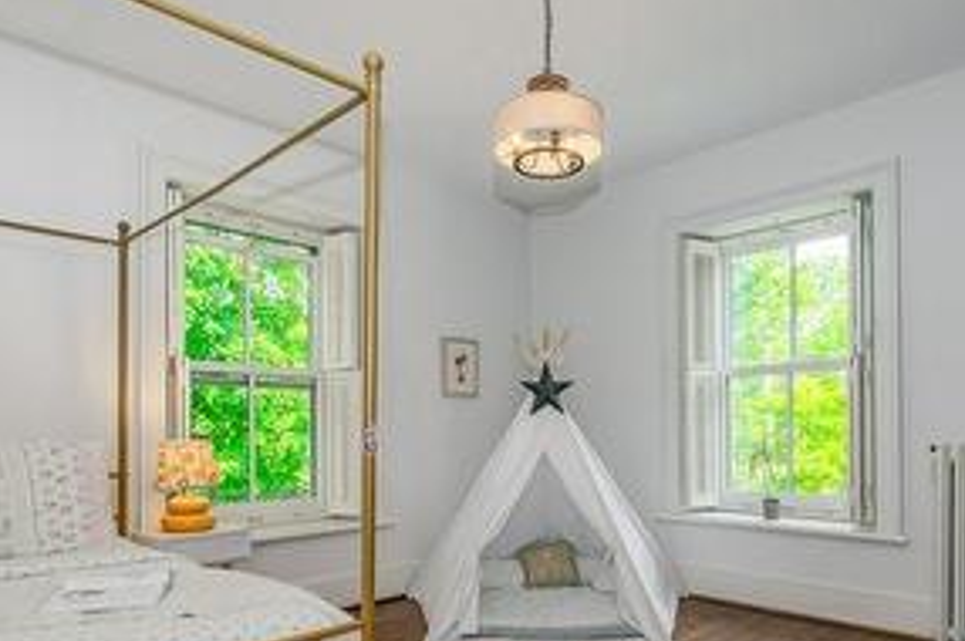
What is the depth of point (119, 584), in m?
1.789
